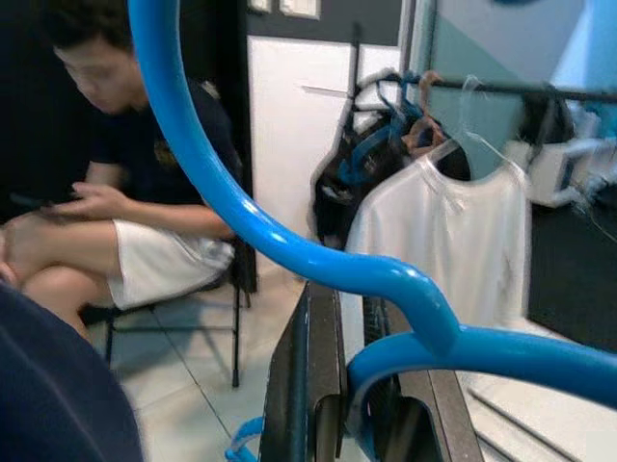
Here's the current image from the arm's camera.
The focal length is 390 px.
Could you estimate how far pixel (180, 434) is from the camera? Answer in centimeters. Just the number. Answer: 93.2
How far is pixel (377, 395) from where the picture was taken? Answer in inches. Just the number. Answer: 2.8
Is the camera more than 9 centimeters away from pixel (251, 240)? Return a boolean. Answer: false
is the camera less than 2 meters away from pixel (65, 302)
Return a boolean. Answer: true
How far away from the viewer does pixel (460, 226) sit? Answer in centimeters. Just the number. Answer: 66.0
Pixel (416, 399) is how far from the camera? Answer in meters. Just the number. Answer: 0.065
